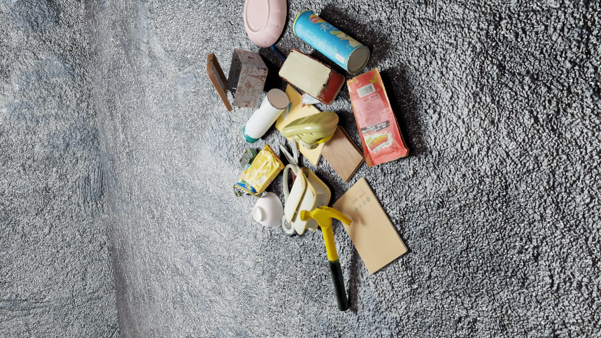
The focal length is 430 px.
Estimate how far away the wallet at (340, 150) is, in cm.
109.9
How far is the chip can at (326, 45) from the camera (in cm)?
103.2
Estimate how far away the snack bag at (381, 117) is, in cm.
97.4
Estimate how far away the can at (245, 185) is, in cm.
137.3
